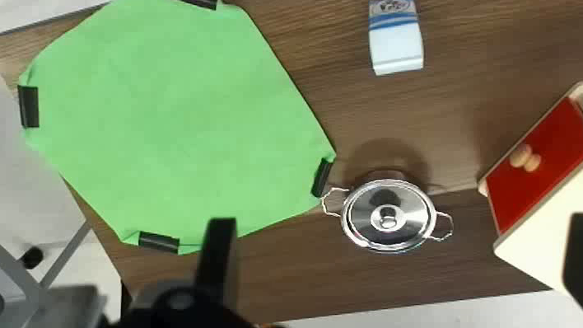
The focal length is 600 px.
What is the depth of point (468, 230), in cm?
68.3
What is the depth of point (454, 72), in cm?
57.7
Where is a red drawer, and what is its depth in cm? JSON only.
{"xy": [560, 142], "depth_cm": 54.1}
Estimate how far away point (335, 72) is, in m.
0.59
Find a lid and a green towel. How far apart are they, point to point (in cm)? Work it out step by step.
Lid: at (388, 208), depth ≈ 66.2 cm
Green towel: at (179, 134), depth ≈ 65.2 cm
Offset across the image ≈ 24.0 cm
Depth offset = 66.2 − 65.2 = 1.0 cm
Straight-line distance = √(offset across the image² + depth offset²) = √(24.0² + 1.0²) = 24.0 cm
